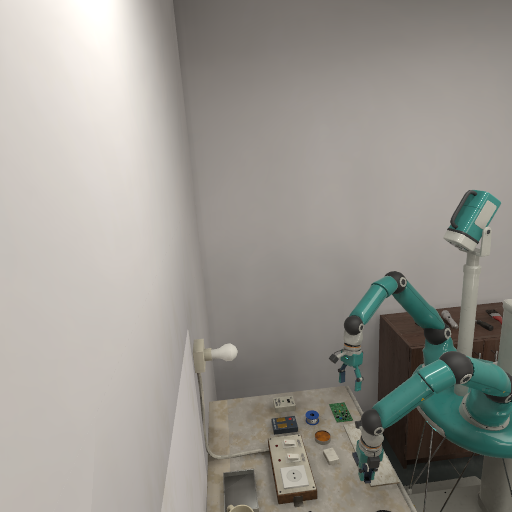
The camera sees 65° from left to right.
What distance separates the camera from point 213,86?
79.88 inches

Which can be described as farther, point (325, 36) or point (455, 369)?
point (325, 36)

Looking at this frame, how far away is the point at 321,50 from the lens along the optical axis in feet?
6.67

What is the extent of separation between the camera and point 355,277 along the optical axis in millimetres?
2398

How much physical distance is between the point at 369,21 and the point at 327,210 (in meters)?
0.97

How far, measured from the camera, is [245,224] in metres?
2.24

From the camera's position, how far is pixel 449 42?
2.08 m

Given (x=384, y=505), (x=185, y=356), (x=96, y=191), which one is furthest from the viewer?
(x=384, y=505)

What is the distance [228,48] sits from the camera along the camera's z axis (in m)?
1.99

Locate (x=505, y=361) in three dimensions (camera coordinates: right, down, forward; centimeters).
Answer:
(98.6, 41.7, 157.9)

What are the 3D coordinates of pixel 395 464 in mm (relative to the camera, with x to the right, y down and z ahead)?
(825, 1234, 2364)

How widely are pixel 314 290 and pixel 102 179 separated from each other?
6.591ft

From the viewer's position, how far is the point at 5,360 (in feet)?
0.80

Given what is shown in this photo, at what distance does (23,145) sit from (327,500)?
1.39 metres

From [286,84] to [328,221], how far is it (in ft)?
2.52

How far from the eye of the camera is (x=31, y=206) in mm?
296

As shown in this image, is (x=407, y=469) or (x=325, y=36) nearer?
(x=325, y=36)

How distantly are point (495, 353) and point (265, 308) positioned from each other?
1.25m

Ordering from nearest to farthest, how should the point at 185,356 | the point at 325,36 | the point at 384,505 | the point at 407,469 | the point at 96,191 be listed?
the point at 96,191
the point at 185,356
the point at 384,505
the point at 325,36
the point at 407,469

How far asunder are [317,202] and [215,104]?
0.76 m

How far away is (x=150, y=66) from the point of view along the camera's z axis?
0.97 metres

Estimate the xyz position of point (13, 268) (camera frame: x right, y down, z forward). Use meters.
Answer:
(-0.160, 0.008, 0.263)

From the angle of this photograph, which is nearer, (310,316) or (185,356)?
(185,356)
